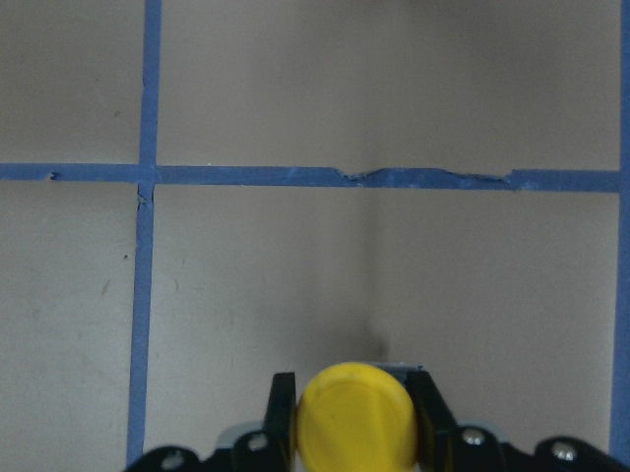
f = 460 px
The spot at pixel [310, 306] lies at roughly twenty-three centimetres from the camera.
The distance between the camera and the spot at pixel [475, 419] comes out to twenty-two centimetres.
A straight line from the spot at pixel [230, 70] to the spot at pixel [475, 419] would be twenty-one centimetres long.
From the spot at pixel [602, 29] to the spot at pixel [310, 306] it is nineteen centimetres.
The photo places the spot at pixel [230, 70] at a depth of twenty-four centimetres.
